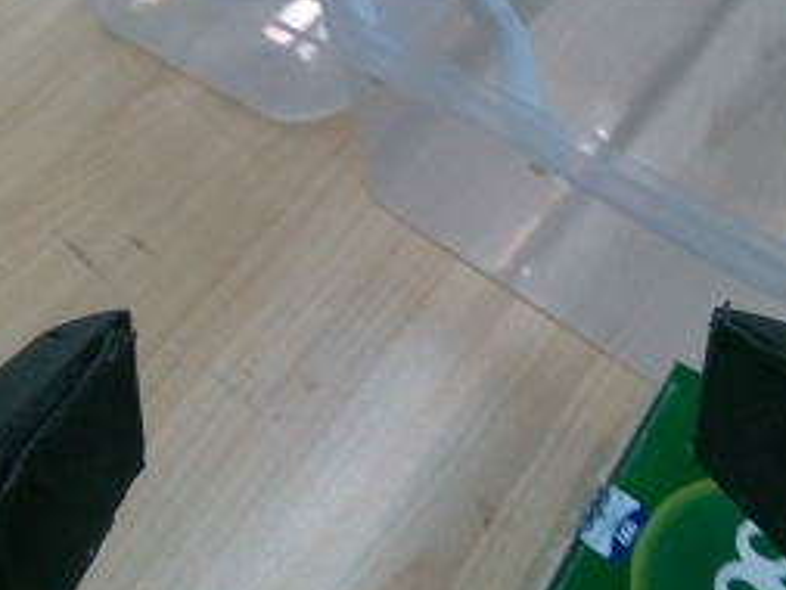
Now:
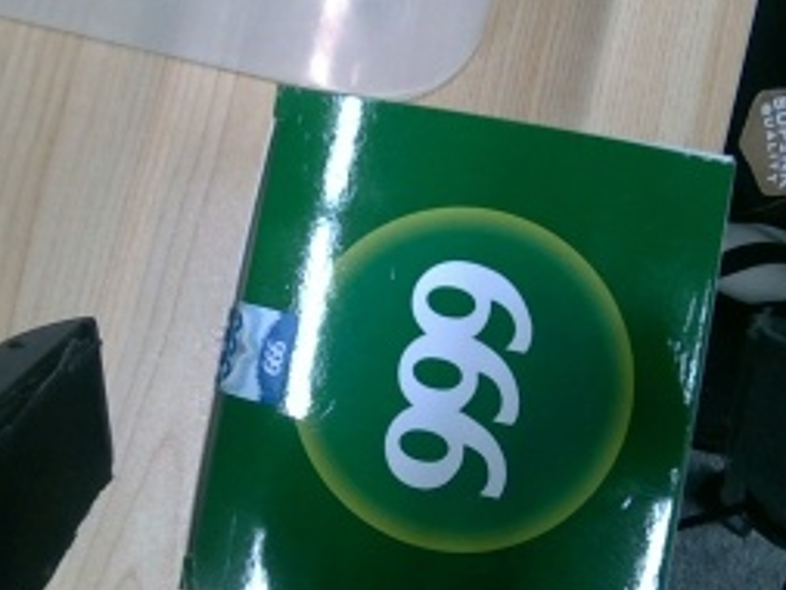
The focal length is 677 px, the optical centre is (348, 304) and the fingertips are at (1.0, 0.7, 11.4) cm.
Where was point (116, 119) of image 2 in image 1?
[461, 320]
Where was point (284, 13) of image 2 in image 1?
[617, 292]
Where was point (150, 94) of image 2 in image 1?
[492, 314]
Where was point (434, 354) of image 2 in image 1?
[745, 578]
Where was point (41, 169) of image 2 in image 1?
[394, 331]
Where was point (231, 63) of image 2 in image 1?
[559, 315]
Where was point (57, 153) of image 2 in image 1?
[409, 325]
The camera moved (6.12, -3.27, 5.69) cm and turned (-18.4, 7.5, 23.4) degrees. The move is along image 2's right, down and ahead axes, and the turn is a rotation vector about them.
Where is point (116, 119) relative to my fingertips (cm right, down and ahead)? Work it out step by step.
Match in image 1: (461, 320)
Lens distortion: small
Corrected for the turn = (461, 320) rotated by (18.4, -7.5, -23.4) degrees = (328, 73)
Parallax in x = 328 − 116 = 212 px
Pixels from centre = 328 − 348 = -20 px
Depth = (focal length × move right − pixels from centre × move ahead) / parallax = (677 × 6.12 − (-20) × 5.69) / 212 = (4143.24 − (-113.8)) / 212 = 4257.04 / 212 = 20.1 cm
Right of the camera = (x − centre x) × depth / focal length = (116 − 348) × 20.1 / 677 = -6.9 cm
Down from the camera = (y − centre y) × depth / focal length = (119 − 304) × 20.1 / 677 = -5.5 cm
From the fingertips = (right, down, depth) − fingertips = (-6.9, -5.5, 20.1) − (1.0, 0.7, 11.4) = (-7.9, -6.2, 8.7) cm
Between the fingers? no
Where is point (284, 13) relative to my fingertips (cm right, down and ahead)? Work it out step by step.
Match in image 1: (617, 292)
Lens distortion: small
Corrected for the turn = (617, 292) rotated by (18.4, -7.5, -23.4) degrees = (465, -19)
Parallax in x = 465 − 284 = 181 px
Pixels from centre = 465 − 348 = 117 px
Depth = (focal length × move right − pixels from centre × move ahead) / parallax = (677 × 6.12 − 117 × 5.69) / 181 = (4143.24 − 665.73) / 181 = 3477.51 / 181 = 19.2 cm
Right of the camera = (x − centre x) × depth / focal length = (284 − 348) × 19.2 / 677 = -1.8 cm
Down from the camera = (y − centre y) × depth / focal length = (13 − 304) × 19.2 / 677 = -8.3 cm
From the fingertips = (right, down, depth) − fingertips = (-1.8, -8.3, 19.2) − (1.0, 0.7, 11.4) = (-2.8, -9.0, 7.8) cm
Between the fingers? no
